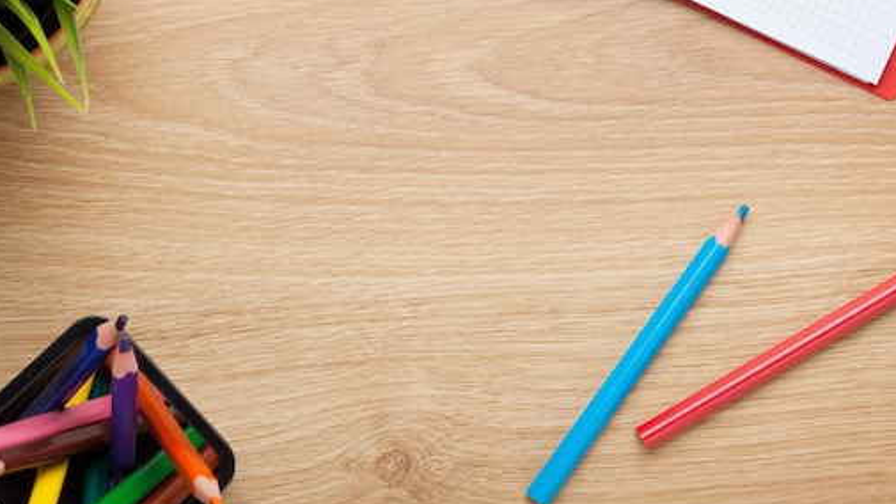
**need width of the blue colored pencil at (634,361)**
1.0 cm.

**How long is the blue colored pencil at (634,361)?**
15.4 cm.

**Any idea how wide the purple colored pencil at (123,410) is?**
0.9 cm.

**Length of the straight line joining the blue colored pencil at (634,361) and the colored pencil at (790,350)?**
6.8 cm.

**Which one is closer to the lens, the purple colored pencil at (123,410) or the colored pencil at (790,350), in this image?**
The purple colored pencil.

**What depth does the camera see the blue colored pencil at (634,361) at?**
73.5 cm.

